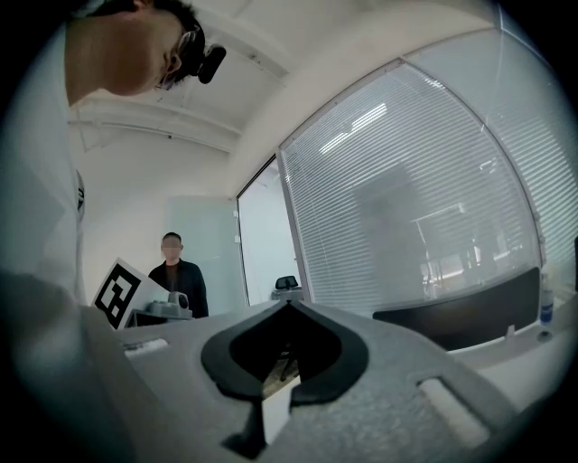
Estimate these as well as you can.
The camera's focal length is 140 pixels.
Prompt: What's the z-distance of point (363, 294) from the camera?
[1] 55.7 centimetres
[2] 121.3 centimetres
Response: [1]

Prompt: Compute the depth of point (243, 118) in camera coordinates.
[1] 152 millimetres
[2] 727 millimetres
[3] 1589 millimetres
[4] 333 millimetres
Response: [3]

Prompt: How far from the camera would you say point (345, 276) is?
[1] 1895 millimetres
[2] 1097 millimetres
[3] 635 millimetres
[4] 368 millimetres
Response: [3]

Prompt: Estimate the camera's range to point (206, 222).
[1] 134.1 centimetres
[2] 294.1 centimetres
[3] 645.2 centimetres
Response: [1]

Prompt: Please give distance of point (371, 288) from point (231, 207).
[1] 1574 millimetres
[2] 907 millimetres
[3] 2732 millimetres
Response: [1]

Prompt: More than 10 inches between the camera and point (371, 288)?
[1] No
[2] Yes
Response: [2]

